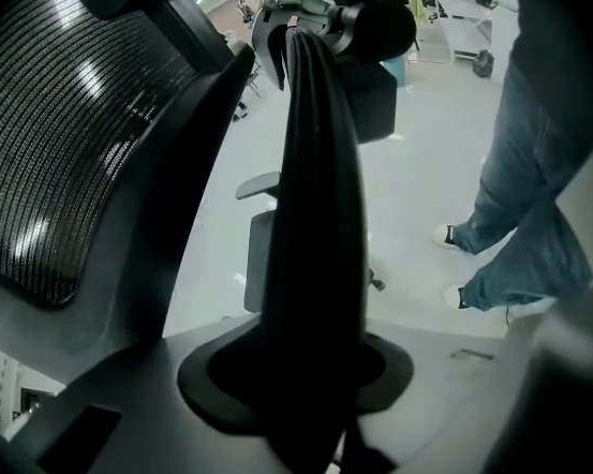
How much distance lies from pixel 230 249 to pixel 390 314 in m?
1.547

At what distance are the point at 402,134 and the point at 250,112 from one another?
8.907ft

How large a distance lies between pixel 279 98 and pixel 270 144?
45.89 inches

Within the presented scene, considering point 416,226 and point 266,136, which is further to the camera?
point 266,136

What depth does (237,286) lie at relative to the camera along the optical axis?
146.6 centimetres

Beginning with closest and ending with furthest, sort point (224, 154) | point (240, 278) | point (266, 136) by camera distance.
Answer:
point (240, 278)
point (266, 136)
point (224, 154)

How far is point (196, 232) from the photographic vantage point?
2.119m

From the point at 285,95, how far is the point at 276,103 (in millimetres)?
199

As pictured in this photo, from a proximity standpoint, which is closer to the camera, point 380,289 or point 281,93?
point 380,289

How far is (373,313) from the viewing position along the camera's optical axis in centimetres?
87.5

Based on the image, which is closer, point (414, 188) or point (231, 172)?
point (414, 188)

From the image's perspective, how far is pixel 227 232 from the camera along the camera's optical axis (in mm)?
1754

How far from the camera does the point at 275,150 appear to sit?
177.9 cm

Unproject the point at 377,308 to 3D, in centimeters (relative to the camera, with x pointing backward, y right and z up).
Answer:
(-87.3, 48.6, -42.5)

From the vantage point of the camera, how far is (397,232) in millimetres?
936

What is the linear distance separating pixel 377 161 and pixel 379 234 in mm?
589

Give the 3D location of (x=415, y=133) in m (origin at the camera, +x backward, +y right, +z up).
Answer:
(-1.010, 0.973, 0.827)

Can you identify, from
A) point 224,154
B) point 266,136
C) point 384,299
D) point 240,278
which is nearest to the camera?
point 384,299

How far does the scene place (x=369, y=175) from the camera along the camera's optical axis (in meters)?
1.126

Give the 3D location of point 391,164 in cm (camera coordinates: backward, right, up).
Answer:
(-105.7, 71.8, 53.5)

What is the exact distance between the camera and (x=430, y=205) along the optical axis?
0.864 meters

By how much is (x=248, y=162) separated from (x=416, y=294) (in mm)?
2213

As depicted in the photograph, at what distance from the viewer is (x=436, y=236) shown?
2.568ft
